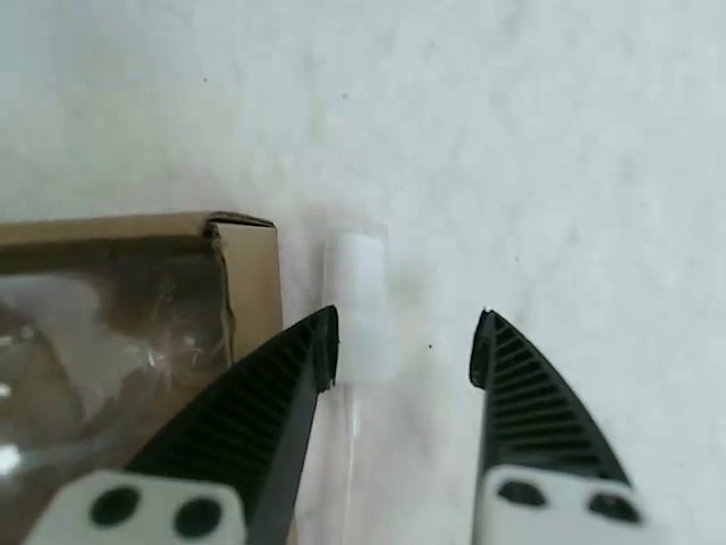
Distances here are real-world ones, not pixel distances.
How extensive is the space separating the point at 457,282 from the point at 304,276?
49mm

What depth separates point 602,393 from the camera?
0.16m

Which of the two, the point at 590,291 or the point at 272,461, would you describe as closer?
the point at 272,461

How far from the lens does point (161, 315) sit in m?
0.16

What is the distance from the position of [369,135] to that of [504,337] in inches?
3.01

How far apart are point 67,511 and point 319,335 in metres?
0.07

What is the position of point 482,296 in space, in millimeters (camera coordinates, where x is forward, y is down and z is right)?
(161, 8, 34)

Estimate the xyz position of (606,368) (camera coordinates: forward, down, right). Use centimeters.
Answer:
(16.1, 3.0, 7.3)

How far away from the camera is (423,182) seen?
0.525 feet

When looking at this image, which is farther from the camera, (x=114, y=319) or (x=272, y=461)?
(x=114, y=319)

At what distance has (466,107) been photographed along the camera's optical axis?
0.16m

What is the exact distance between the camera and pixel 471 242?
16.0 cm

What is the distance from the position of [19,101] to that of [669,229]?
0.21 m

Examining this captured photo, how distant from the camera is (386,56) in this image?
157 mm

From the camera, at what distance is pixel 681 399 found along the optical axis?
0.525 feet

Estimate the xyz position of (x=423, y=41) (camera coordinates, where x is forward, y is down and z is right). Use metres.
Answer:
(0.157, -0.071, 0.015)

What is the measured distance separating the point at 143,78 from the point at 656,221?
0.539 ft

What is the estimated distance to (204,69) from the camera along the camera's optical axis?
0.525 feet

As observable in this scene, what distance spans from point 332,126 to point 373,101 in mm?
15

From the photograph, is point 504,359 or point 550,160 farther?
point 550,160

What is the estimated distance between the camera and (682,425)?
0.529ft
